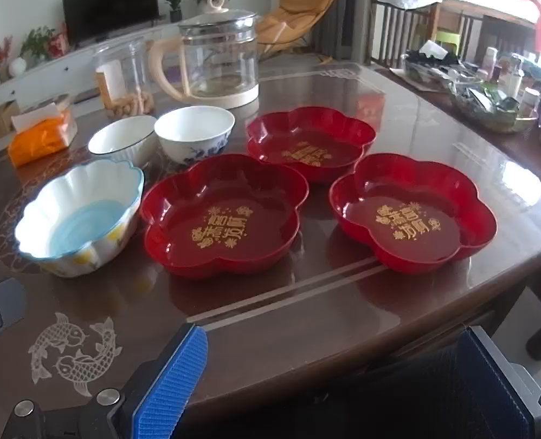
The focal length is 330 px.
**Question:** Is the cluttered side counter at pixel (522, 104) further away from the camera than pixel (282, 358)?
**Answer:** Yes.

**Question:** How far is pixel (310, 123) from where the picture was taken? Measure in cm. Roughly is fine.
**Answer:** Approx. 51 cm.

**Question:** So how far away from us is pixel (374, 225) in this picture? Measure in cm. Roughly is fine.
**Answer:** Approx. 35 cm.

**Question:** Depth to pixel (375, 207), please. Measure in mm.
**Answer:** Approx. 370 mm.

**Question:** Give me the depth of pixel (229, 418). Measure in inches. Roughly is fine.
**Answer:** Approx. 9 in.

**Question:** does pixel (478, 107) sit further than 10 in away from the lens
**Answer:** Yes.

